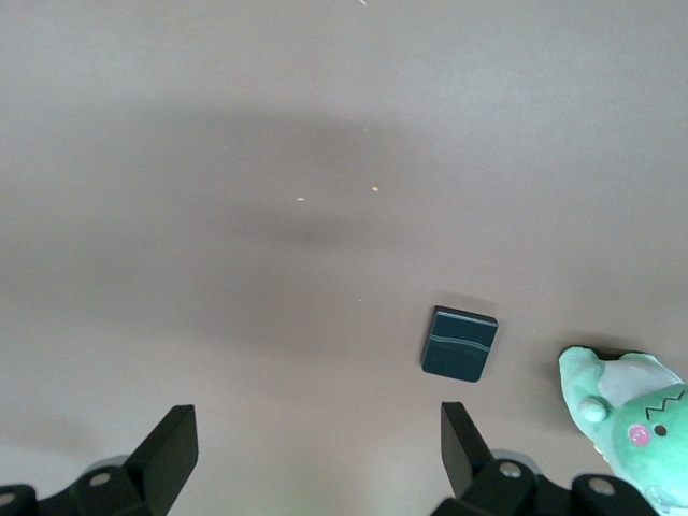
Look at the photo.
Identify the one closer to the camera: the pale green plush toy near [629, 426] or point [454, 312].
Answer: The pale green plush toy near [629, 426] is closest.
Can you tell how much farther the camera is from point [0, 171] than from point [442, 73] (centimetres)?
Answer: By about 10.0cm.
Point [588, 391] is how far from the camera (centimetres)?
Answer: It's roughly 41.9cm from the lens.
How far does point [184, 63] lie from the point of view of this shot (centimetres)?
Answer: The camera is 43.1cm from point [184, 63].
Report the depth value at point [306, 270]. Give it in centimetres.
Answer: Roughly 49.1cm from the viewpoint.
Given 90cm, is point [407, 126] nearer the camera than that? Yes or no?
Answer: Yes
